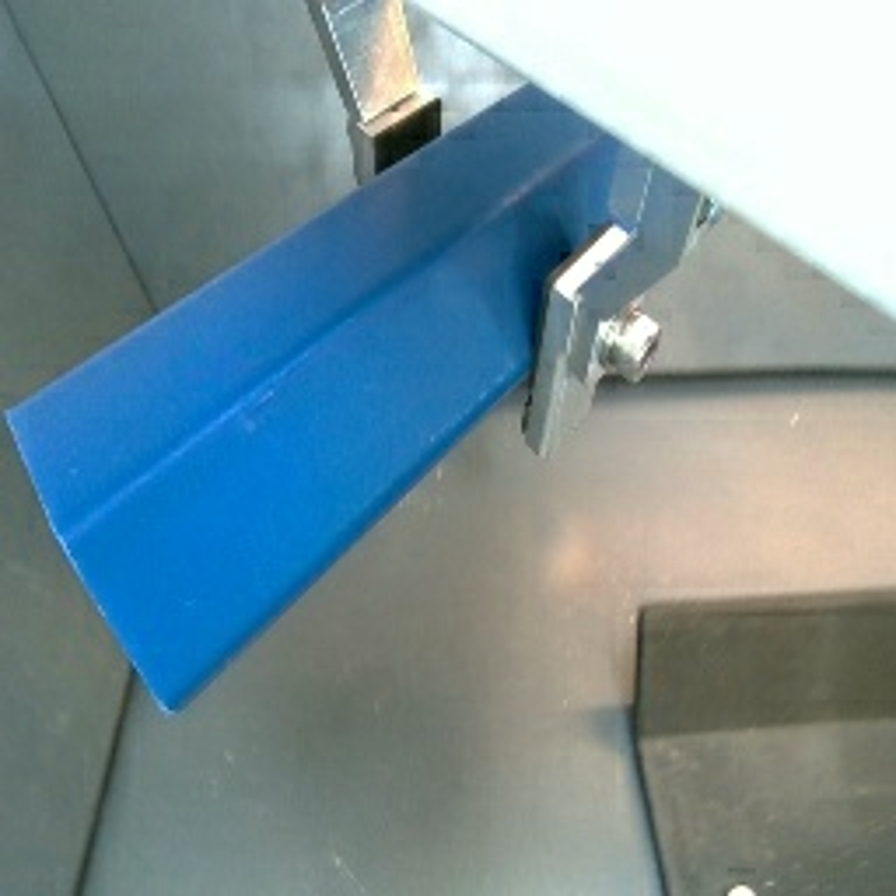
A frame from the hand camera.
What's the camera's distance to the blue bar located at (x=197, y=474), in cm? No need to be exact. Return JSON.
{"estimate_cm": 9}
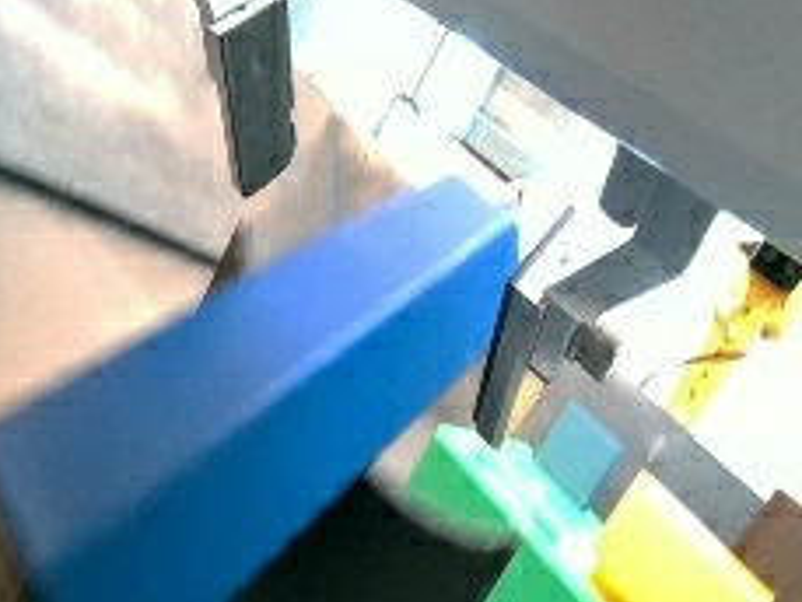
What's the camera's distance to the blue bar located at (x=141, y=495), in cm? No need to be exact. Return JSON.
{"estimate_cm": 9}
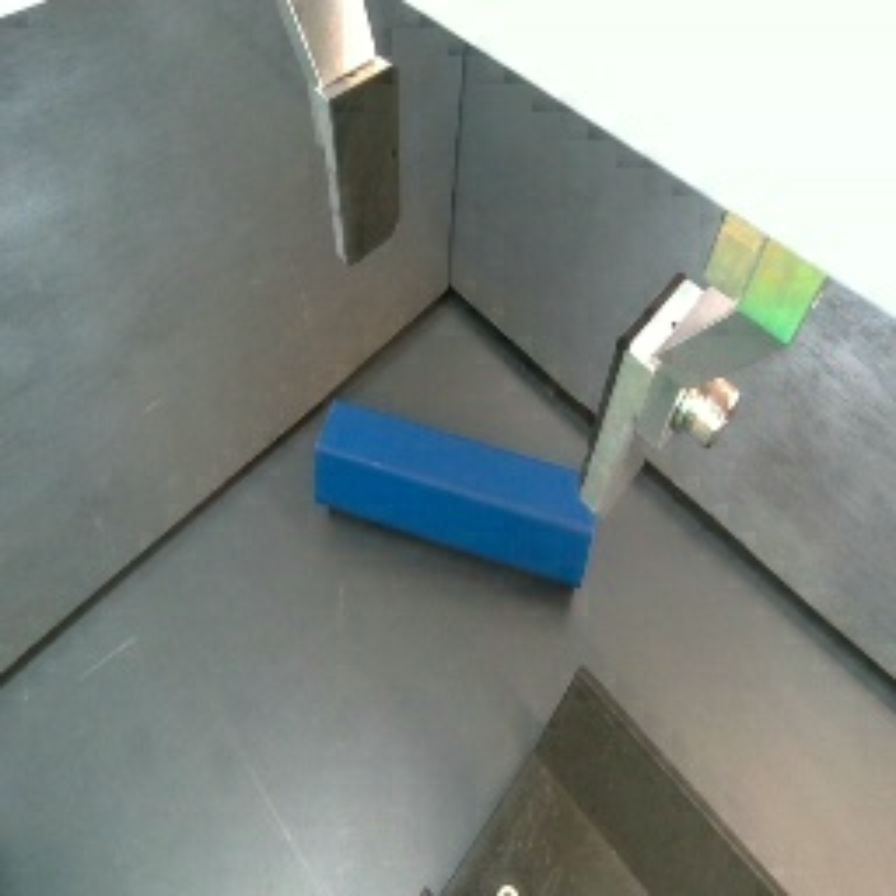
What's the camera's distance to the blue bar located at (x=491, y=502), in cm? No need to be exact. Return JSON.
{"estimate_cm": 28}
